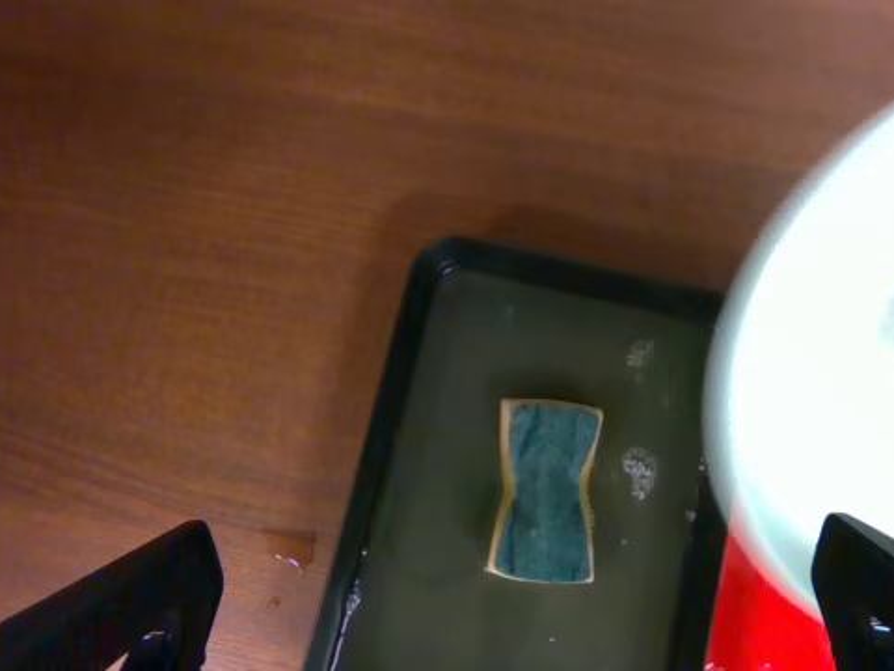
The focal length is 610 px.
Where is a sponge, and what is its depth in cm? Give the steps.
Pixel: (542, 541)
Endpoints: (539, 582), (555, 402)
Apparent size = sqrt((555 - 539)**2 + (582 - 402)**2) = 181 px
Physical size ~ 9.1 cm
Depth = focal length * physical size / apparent size = 610 * 9.1 / 181 = 30.7 cm
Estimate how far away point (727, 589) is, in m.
0.329
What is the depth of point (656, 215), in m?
0.375
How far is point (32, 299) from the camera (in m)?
0.369
